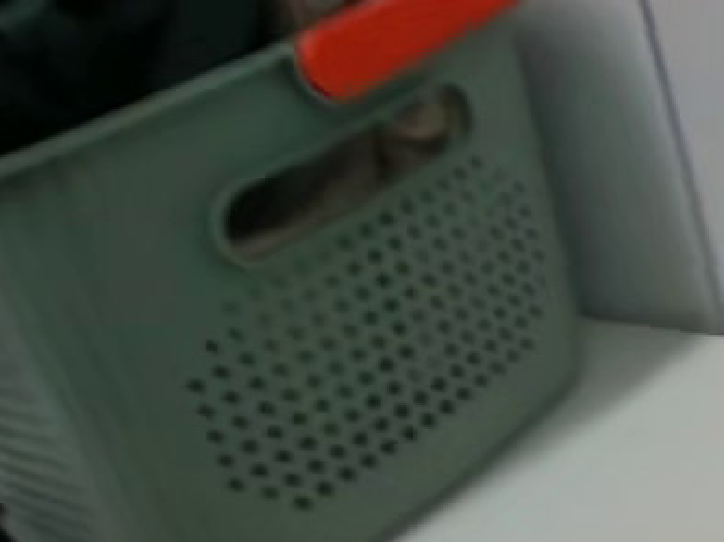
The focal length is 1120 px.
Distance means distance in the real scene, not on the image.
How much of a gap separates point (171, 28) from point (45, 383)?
0.501ft

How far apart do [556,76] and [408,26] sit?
12.3 centimetres

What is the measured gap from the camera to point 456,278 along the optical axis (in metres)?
0.455

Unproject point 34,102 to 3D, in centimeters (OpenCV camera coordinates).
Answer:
(-13.0, -6.7, 44.2)

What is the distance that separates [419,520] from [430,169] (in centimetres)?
14.2

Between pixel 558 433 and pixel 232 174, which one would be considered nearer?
pixel 232 174

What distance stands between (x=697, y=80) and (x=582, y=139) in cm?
6.9

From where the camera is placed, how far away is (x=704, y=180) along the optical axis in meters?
0.477

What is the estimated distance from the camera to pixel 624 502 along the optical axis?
0.423m

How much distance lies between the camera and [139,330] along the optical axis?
0.374 meters

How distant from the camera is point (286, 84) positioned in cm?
38.5

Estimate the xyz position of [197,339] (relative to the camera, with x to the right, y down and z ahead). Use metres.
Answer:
(-0.057, 0.024, 0.386)

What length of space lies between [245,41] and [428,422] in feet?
0.550

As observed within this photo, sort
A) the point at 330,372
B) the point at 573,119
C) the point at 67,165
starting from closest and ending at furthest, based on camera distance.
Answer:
the point at 67,165
the point at 330,372
the point at 573,119

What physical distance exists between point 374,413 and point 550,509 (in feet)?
0.250

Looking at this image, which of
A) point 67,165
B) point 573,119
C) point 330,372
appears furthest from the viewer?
point 573,119

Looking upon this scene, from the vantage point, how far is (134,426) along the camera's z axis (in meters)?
0.385

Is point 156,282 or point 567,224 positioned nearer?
point 156,282

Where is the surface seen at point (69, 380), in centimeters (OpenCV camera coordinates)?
(-10.0, 3.7, 37.8)

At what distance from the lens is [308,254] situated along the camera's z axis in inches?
15.98

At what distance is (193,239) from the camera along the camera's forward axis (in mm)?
377

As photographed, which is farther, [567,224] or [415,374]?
[567,224]

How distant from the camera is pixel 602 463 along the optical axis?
17.81 inches
